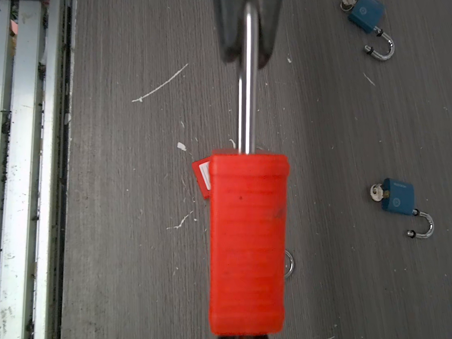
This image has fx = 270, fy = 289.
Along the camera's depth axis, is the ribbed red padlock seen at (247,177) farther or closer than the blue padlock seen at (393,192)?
closer
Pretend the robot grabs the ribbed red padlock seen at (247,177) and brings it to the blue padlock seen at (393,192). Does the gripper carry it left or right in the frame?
right
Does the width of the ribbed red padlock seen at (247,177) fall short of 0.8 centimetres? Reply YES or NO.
NO
